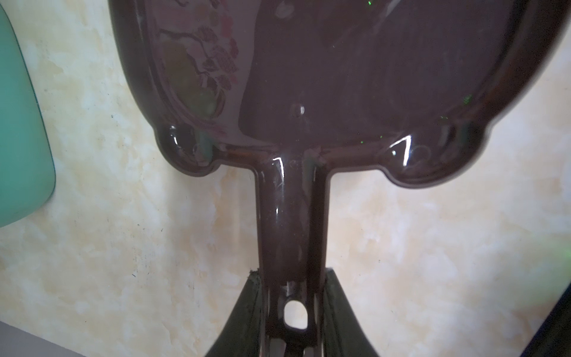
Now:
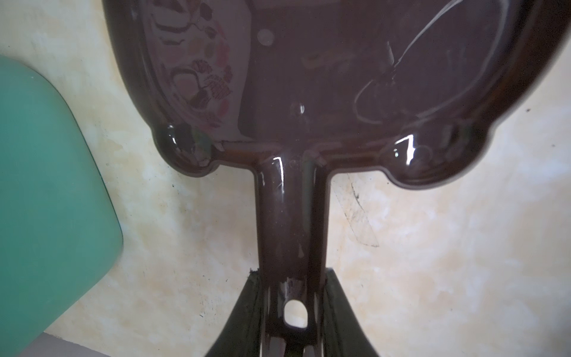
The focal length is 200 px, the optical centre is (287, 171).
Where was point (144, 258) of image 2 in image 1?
[77, 204]
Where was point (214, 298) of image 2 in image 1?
[148, 252]
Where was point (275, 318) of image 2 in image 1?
on the gripper
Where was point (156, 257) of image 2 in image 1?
[89, 202]
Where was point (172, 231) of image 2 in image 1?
[109, 170]
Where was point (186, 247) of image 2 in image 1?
[121, 189]
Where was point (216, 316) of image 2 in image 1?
[149, 276]
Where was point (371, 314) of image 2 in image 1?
hidden
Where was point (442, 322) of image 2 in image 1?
[371, 276]
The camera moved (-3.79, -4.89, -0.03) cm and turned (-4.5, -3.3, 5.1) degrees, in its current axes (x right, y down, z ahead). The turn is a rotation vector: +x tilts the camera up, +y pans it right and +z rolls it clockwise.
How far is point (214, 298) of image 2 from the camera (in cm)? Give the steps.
In image 1: (148, 252)
Lens distortion: small, but non-square pixels can throw off triangulation
Depth by eye ≈ 18.9 cm
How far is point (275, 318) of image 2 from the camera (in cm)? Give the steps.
In image 1: it moves with the camera, so can't triangulate
Depth by eye ≈ 6.6 cm
